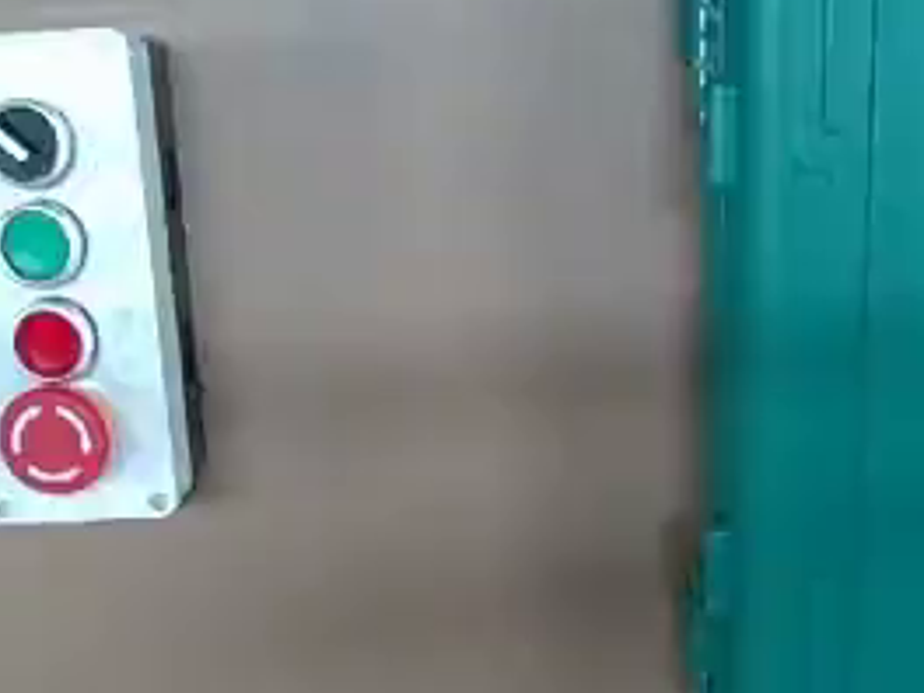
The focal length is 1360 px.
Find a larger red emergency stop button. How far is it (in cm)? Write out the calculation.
Location: (57, 442)
Opposite edges: (54, 386), (54, 491)
Apparent size = 491 - 386 = 105 px
Real size ~ 3.7 cm
Depth = focal length * real size / apparent size = 1360 * 3.7 / 105 = 47.9 cm
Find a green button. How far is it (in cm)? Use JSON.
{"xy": [40, 243], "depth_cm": 45.8}
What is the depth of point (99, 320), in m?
0.474
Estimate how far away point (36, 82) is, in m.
0.450
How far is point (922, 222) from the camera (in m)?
0.456
